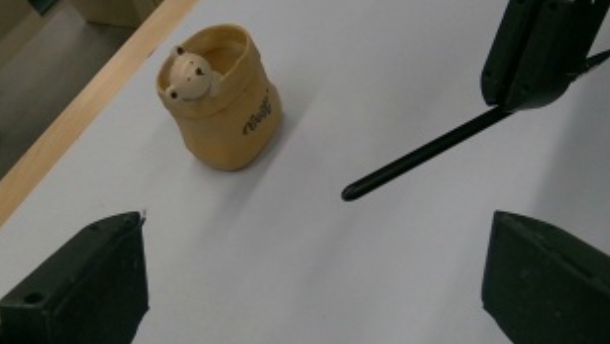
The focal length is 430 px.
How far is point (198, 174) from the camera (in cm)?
35.7
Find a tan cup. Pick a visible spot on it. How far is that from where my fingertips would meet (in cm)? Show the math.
Where the fingertips would meet: at (307, 237), depth ≈ 11.4 cm
Tan cup: at (228, 123), depth ≈ 30.6 cm
Ahead = object depth - fingertip depth = 30.6 - 11.4 = 19.2 cm
Right of the fingertips ≈ -4.0 cm
Down from the fingertips ≈ -6.8 cm
Total distance = √(ahead² + right² + down²) = √(19.2² + (-4.0)² + (-6.8)²) = 20.8 cm
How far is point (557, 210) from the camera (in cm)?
24.5
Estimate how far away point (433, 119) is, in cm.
30.7
